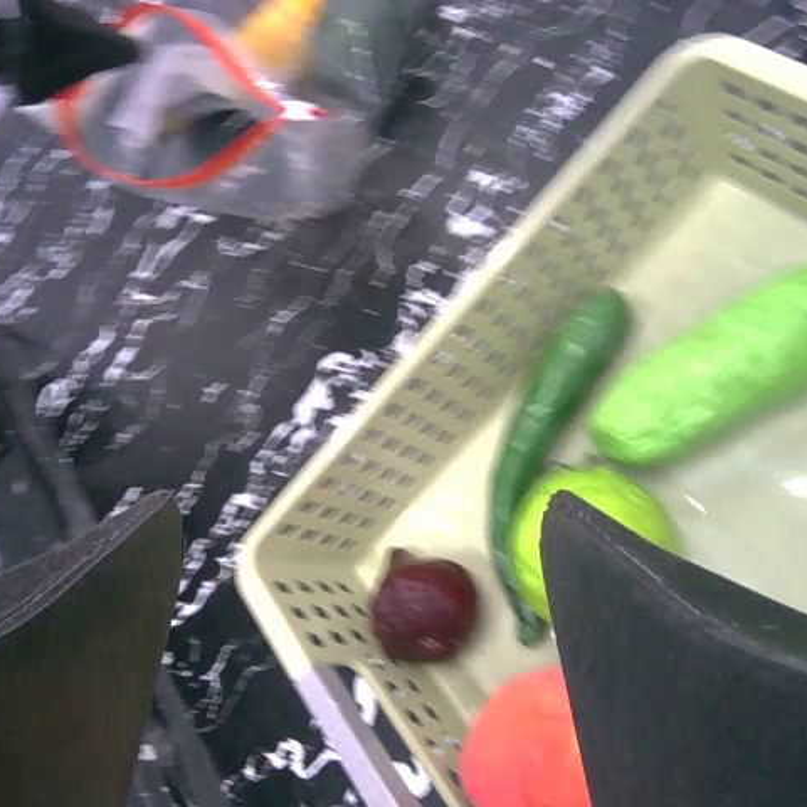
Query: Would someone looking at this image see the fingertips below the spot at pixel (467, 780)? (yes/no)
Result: No.
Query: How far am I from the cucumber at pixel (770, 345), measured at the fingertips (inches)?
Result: About 7.8 inches.
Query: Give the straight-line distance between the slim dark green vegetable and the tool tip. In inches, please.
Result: Distance is 7.9 inches.
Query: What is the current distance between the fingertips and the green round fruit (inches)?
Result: 6.3 inches in a straight line.
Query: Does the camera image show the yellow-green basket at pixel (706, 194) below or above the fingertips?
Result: In the camera image, the yellow-green basket at pixel (706, 194) is above the fingertips.
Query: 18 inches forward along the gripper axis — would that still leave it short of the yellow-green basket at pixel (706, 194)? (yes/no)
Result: no
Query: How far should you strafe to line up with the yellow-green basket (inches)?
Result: 6.4 inches to the right, roughly.
